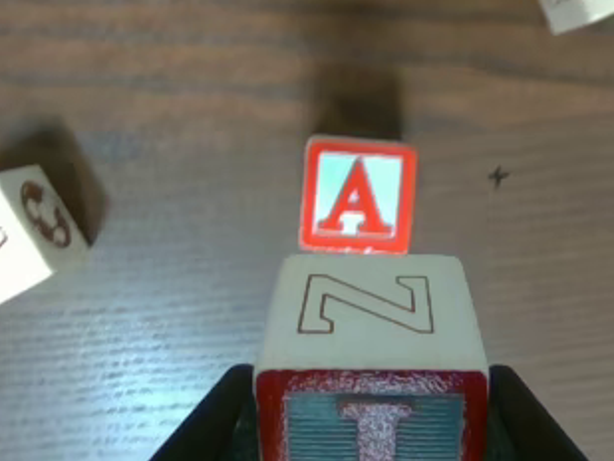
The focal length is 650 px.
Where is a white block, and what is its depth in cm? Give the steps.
Pixel: (370, 310)
Opposite edges: (271, 312), (474, 314)
Apparent span = √((474 − 271)² + (314 − 312)²) = 203 px
Physical span ≈ 2.9 cm
Depth = focal length × physical span ÷ apparent span = 650 × 2.9 ÷ 203 = 9.3 cm
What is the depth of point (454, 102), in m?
0.205
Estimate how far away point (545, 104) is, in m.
0.207
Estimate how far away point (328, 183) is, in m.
0.173
